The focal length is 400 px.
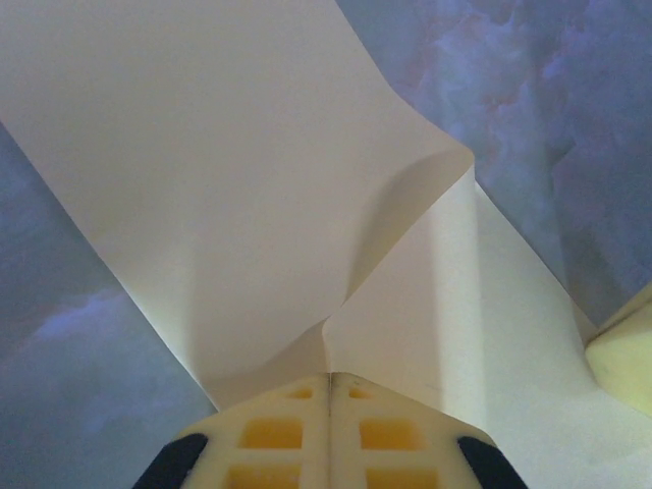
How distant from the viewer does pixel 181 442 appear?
6.2 cm

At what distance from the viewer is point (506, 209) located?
5.01 inches

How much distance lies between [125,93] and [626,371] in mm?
152

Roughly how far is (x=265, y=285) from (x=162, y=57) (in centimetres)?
7.1

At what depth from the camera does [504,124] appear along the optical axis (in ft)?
0.452

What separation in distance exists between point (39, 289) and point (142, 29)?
0.250 ft

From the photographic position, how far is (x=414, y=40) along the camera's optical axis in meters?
0.138

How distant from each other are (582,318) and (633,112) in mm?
93

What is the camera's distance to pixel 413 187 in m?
0.121

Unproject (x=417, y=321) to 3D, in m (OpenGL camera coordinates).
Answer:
(0.025, -0.021, -0.109)

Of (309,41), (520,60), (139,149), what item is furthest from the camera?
(520,60)

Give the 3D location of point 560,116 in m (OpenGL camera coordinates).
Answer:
(0.086, 0.047, -0.146)

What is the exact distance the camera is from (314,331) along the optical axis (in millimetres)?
101

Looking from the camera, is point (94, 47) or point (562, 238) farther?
point (562, 238)

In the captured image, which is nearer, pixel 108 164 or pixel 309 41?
pixel 108 164

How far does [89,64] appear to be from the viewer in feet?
0.346

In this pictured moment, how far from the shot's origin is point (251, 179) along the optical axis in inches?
4.24

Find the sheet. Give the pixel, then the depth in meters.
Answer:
(204, 183), 0.104 meters
